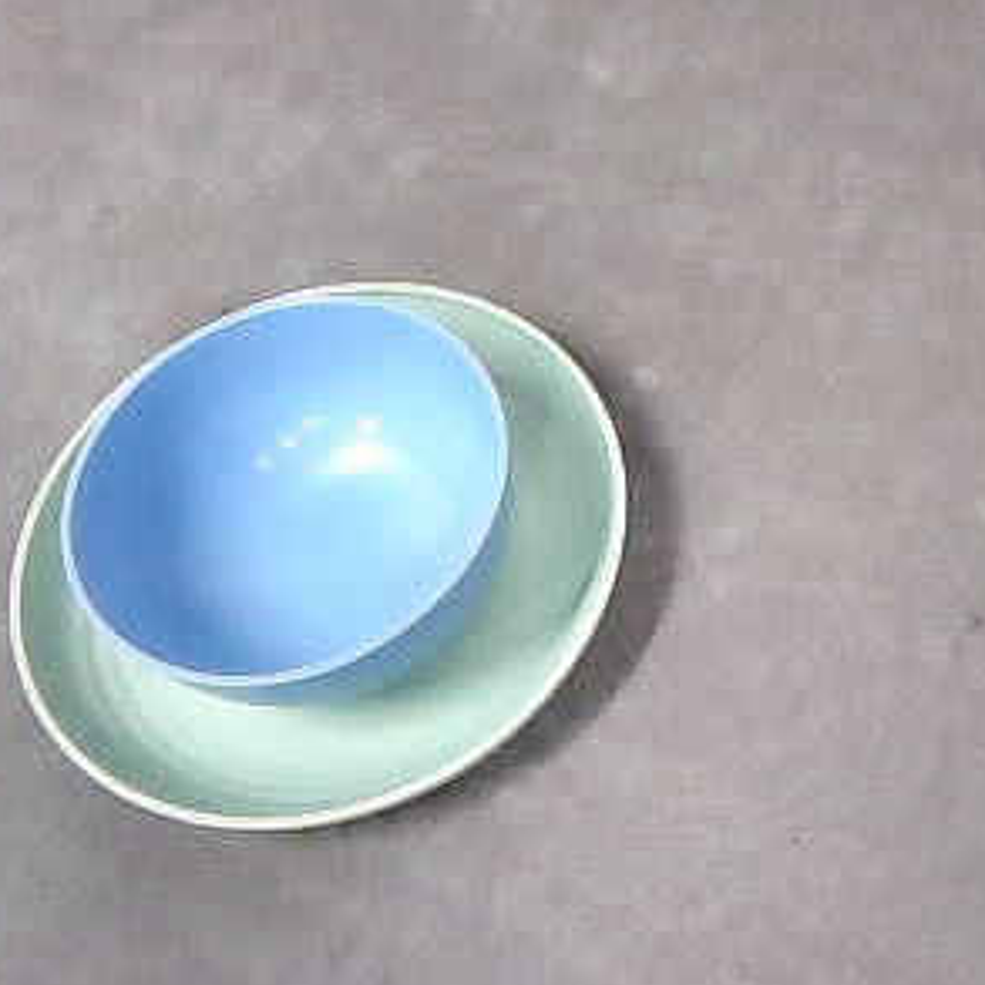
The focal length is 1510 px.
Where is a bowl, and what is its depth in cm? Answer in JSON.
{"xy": [287, 492], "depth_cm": 49.2}
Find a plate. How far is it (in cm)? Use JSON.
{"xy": [556, 553], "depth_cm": 47.4}
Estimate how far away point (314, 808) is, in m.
0.442
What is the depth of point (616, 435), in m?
0.504
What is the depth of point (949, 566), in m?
0.465
